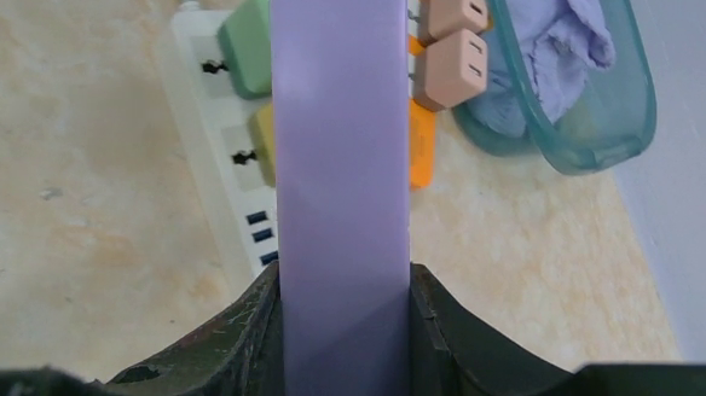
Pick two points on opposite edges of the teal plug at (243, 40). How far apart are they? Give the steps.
Actual span: about 4.6 cm
Endpoints: (242, 3), (246, 98)
Span in the image = sqrt((246 - 242)^2 + (98 - 3)^2) = 95 px
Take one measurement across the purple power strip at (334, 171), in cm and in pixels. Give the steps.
Actual span: about 2.9 cm
Endpoints: (276, 173), (407, 170)
Span in the image = sqrt((407 - 276)^2 + (173 - 170)^2) = 131 px
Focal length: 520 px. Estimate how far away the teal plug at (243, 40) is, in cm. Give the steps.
Distance from the camera = focal length * actual span / span in the image = 520 * 4.6 / 95 = 25.2 cm
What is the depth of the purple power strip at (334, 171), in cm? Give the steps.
Distance from the camera = focal length * actual span / span in the image = 520 * 2.9 / 131 = 11.5 cm
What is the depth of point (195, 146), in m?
0.270
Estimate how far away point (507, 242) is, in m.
0.452
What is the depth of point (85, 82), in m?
0.255
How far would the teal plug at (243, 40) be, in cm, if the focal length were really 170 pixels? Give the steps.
Distance from the camera = focal length * actual span / span in the image = 170 * 4.6 / 95 = 8.2 cm
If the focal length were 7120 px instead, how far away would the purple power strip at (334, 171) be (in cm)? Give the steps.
Distance from the camera = focal length * actual span / span in the image = 7120 * 2.9 / 131 = 157.6 cm
